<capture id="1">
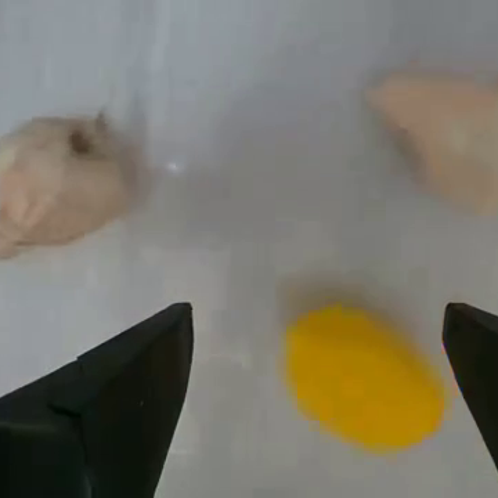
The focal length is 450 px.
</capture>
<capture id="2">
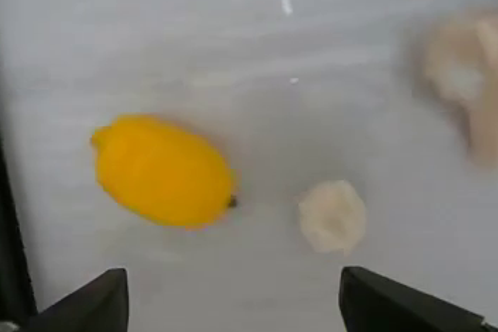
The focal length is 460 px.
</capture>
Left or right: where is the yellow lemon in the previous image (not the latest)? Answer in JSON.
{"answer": "right"}
